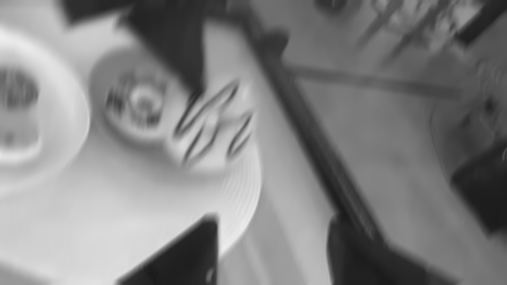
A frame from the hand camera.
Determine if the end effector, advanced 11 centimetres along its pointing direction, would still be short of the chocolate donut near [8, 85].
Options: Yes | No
Yes
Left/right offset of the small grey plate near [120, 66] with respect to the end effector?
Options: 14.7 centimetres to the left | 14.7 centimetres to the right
14.7 centimetres to the left
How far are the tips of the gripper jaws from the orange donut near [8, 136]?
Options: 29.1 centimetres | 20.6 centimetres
29.1 centimetres
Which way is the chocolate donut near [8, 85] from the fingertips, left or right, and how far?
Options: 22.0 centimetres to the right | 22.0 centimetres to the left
22.0 centimetres to the left
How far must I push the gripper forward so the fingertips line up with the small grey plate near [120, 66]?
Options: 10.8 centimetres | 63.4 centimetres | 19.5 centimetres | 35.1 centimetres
35.1 centimetres
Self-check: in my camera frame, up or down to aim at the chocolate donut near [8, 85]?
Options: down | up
up
